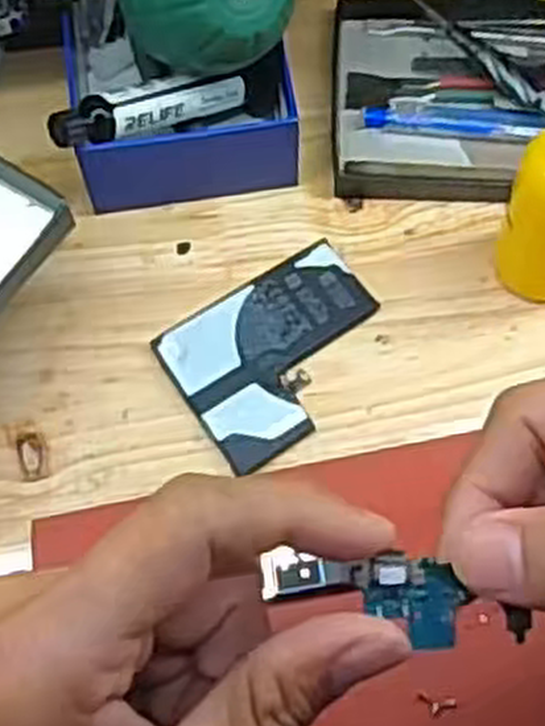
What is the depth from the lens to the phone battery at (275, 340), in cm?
36.3
